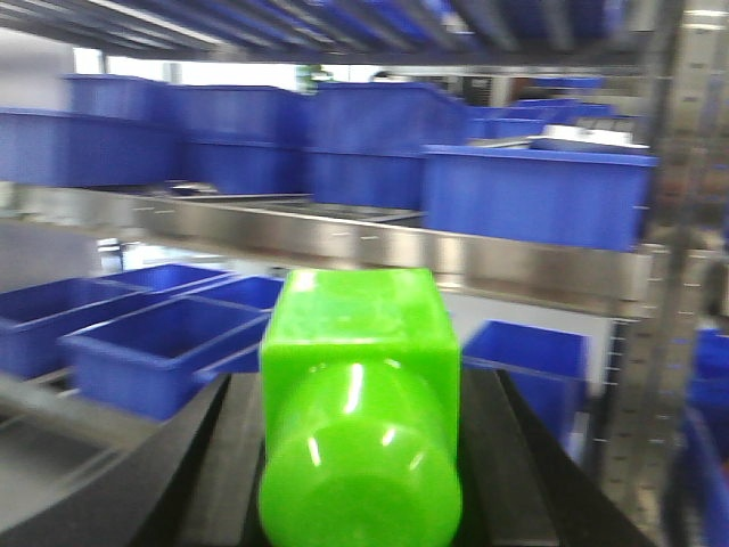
The distance between the lens and pixel (189, 516) is 8.1 cm.
The straight-line distance between the bright green block at pixel (359, 342) and pixel (189, 516) is 3.5 cm.
Of pixel (490, 421) and pixel (79, 155), nearest the camera position is pixel (490, 421).
The bright green block at pixel (359, 342) is at a depth of 8.7 cm.
The z-distance from the camera to pixel (506, 513) is 7.7 cm.
Relative to the camera, pixel (312, 488) sits at a depth of 7.8 cm.
Pixel (506, 513) lies at a distance from pixel (685, 260) of about 101.6 cm.
In this image, the depth of pixel (685, 260) is roughly 94.0 cm.
